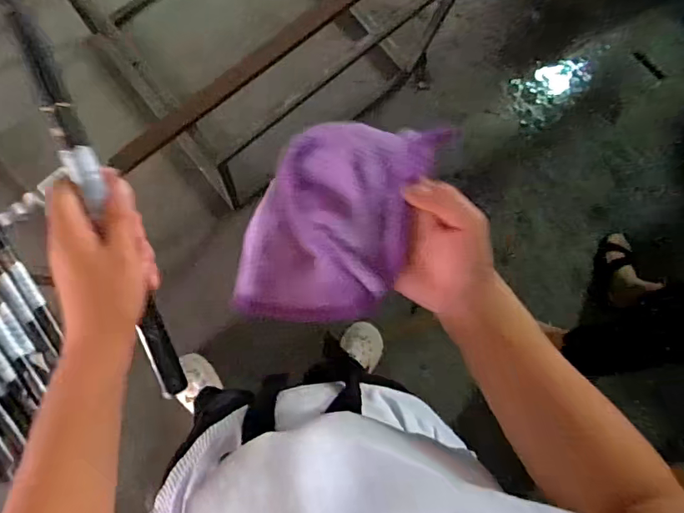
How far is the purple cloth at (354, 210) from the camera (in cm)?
36.3
